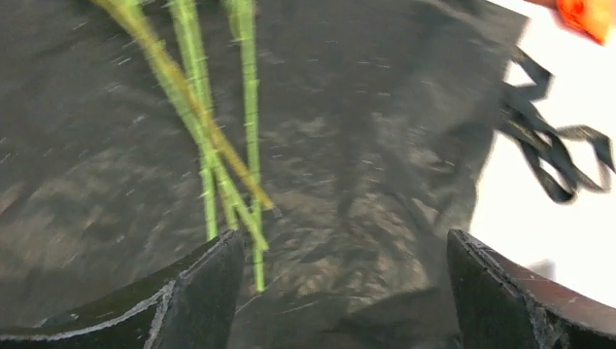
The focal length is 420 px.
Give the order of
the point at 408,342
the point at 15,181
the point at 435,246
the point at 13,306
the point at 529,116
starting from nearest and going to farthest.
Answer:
the point at 13,306 < the point at 15,181 < the point at 408,342 < the point at 435,246 < the point at 529,116

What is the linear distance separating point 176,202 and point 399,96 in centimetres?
24.1

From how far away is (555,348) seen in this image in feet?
0.222

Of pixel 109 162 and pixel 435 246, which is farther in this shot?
pixel 435 246

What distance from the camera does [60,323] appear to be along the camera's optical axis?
0.249 feet

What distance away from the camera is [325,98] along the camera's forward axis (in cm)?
40.7

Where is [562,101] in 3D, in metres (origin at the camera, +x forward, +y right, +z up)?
(0.515, 0.328, 0.094)

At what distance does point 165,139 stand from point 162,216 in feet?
0.209

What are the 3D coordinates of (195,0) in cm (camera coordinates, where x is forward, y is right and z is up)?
(40.3, -10.4, 16.2)

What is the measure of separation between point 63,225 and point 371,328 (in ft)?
0.806

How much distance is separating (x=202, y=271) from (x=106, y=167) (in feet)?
0.841

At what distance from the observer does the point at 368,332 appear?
13.49 inches

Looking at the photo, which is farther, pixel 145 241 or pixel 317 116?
pixel 317 116

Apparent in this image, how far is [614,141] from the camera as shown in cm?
52.1

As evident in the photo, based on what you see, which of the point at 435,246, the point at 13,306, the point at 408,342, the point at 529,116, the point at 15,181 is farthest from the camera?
the point at 529,116

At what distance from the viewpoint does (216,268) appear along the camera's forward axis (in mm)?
119

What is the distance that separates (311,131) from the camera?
1.279ft

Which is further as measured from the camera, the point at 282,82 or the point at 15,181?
the point at 282,82

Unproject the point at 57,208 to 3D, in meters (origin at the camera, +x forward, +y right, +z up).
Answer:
(0.311, -0.176, -0.024)

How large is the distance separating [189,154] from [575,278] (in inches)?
16.29

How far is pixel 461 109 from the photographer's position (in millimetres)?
442

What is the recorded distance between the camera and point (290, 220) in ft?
1.172

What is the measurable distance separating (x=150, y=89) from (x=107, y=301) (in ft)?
0.993
